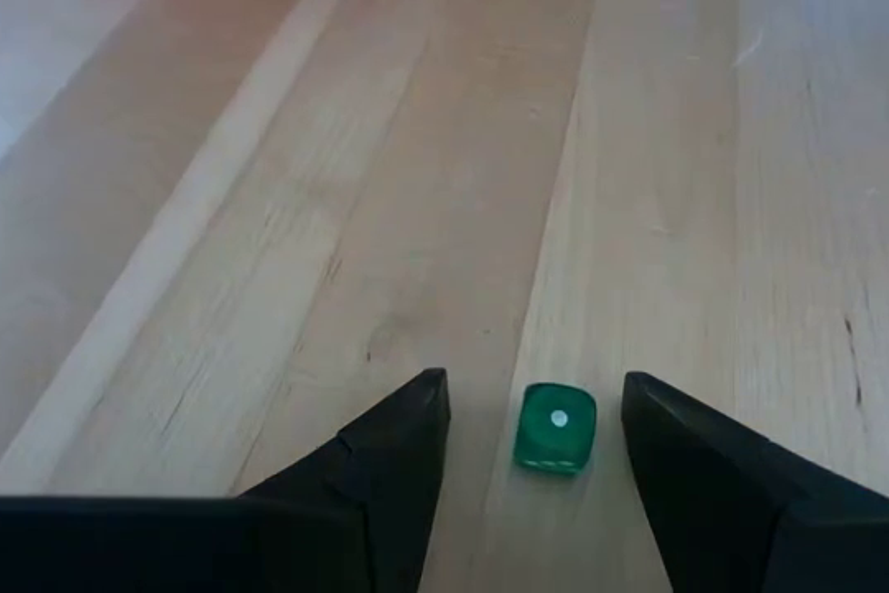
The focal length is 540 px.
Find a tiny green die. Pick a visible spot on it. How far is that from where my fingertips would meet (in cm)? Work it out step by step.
Where the fingertips would meet: pixel (530, 394), depth: about 11.0 cm
Tiny green die: pixel (553, 430), depth: about 10.1 cm
Forward = object depth - fingertip depth = 10.1 - 11.0 = -0.9 cm
Right of the fingertips: about 0.4 cm
Down from the fingertips: about 0.5 cm
Distance = sqrt(forward^2 + right^2 + down^2) = sqrt((-0.9)^2 + 0.4^2 + 0.5^2) = 1.1 cm
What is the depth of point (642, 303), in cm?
11.9
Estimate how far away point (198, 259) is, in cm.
11.9
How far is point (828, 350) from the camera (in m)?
0.117
